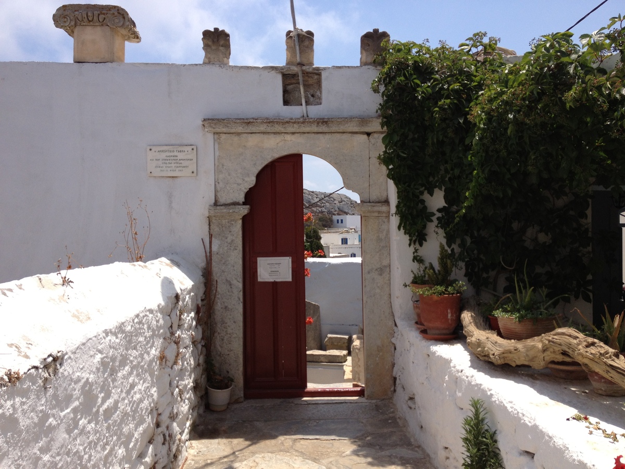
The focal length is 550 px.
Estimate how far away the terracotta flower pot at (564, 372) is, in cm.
288.3
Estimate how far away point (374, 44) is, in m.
5.250
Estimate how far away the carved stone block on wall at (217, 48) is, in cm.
527.7
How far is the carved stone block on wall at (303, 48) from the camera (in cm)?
527.7
